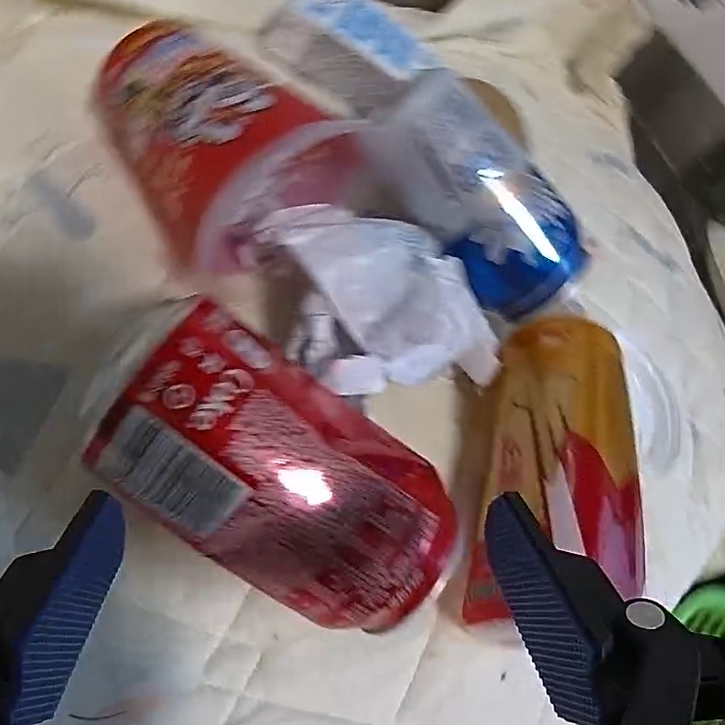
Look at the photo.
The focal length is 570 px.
Which horizontal direction in the camera image points from the red snack tube toward the orange-and-red bottle seen at 565,437: right or left?
=> Right.
In a depth map where nearer surfaces are rendered brighter, which of the red soda can seen at 273,481 or the blue can seen at 511,226 would appear darker?
=> The blue can.
With the camera turned upside down around its lens axis, which side of the orange-and-red bottle seen at 565,437 would the red snack tube be on, left or right?
=> Right.
If the photo is revealed on screen with a downward wipe, which of the red soda can seen at 273,481 or the red snack tube shows up first?
=> The red snack tube.
